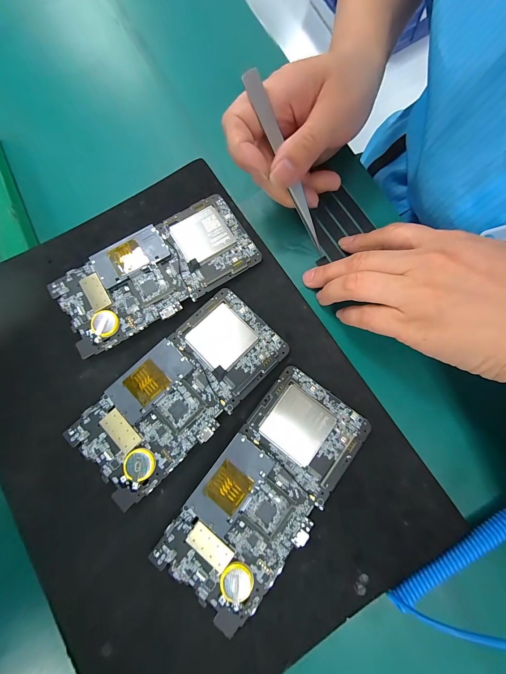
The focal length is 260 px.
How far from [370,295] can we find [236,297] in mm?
98

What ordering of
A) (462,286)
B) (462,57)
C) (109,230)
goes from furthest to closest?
(109,230)
(462,57)
(462,286)

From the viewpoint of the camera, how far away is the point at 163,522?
0.17m

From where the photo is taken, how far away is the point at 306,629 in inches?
6.43

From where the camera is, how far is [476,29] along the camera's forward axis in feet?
0.50

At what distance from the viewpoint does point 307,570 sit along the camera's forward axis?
170 millimetres

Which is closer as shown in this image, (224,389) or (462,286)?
(462,286)

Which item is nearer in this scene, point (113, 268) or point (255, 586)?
point (255, 586)

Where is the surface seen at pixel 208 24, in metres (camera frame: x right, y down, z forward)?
(-0.070, -0.489, 0.409)

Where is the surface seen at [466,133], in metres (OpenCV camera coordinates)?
(0.137, -0.131, 0.168)

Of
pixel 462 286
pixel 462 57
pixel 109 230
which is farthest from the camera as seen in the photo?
pixel 109 230

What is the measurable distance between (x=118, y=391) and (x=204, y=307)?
0.283ft

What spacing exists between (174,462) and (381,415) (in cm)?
14.9

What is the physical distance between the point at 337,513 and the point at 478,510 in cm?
9.7

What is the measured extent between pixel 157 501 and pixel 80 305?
15.4 cm

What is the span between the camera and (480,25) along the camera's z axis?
150 mm

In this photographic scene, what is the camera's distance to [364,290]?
162 millimetres

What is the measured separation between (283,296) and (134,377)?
0.420ft

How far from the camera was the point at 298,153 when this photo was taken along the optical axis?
0.17 meters

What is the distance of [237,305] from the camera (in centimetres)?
20.6

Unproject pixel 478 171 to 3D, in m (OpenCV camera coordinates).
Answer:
(0.145, -0.106, 0.168)

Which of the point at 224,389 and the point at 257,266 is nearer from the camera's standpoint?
the point at 224,389

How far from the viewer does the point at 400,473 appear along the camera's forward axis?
7.16 inches
